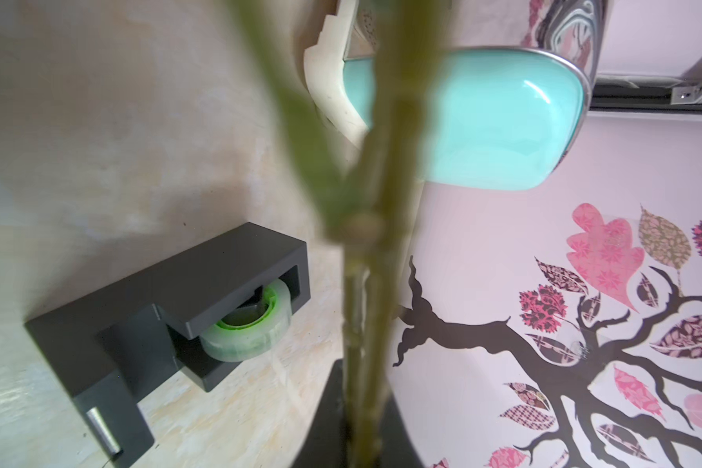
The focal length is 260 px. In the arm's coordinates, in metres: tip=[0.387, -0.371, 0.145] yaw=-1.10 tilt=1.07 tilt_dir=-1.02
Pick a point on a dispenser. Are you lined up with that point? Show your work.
Dispenser: pixel (170, 326)
Going straight down, the gripper lands at: (225, 309)
Error right in the image: about -0.016 m
Error up in the image: about -0.007 m
Image right, in the arm's axes = (cos(yaw), sin(yaw)) = (cos(-1.10), sin(-1.10)) = (0.454, -0.891)
Image up, in the arm's axes = (-sin(yaw), cos(yaw)) = (0.891, 0.454)
Move = error right * image right + error up * image up = -0.016 * (0.454, -0.891) + (-0.007) * (0.891, 0.454) = (-0.014, 0.011) m
New position = tip + move = (0.387, -0.371) + (-0.014, 0.011) = (0.373, -0.360) m
Distance to move = sqrt((-0.014)^2 + 0.011^2) = 0.018 m
Lined up (within 0.02 m)? 0.018 < 0.02, so yes
